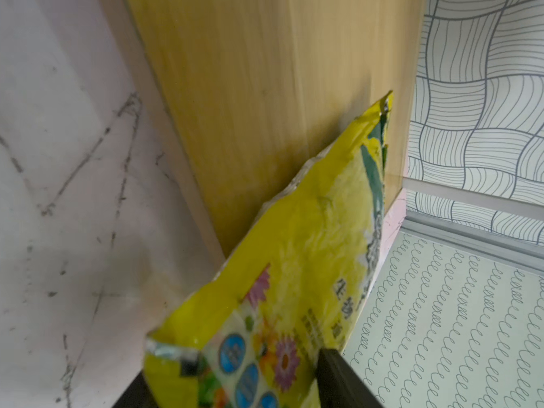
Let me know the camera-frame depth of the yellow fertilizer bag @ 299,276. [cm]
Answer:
8.8 centimetres
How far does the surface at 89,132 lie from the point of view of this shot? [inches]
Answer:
3.1 inches
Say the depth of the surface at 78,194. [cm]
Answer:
8.1 centimetres
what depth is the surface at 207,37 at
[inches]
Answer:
2.6 inches
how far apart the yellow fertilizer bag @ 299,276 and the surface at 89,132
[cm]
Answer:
7.9 centimetres
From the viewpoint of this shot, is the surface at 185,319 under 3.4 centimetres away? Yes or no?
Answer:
No
